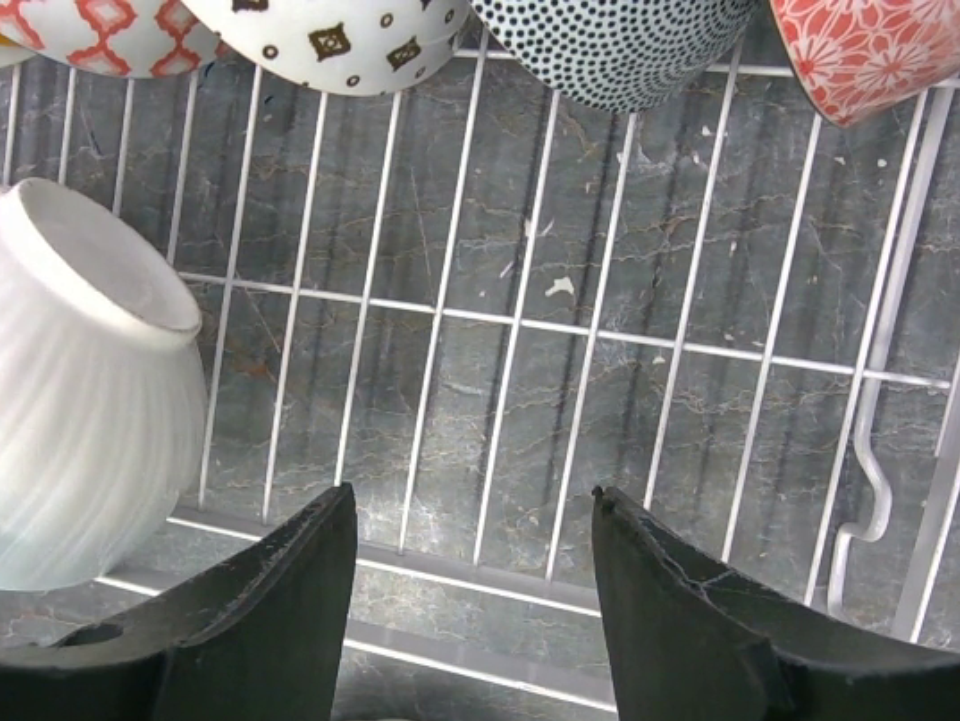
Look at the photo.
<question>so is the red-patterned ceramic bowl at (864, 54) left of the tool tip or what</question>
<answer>No</answer>
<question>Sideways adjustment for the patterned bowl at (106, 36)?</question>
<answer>Left by 10.9 cm</answer>
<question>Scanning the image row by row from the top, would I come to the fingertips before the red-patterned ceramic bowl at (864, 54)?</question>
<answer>No</answer>
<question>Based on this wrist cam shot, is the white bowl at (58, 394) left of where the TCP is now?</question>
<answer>Yes</answer>
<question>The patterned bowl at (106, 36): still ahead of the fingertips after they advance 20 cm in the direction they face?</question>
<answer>No</answer>
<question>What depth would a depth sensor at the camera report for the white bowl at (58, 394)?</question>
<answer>15.4 cm</answer>
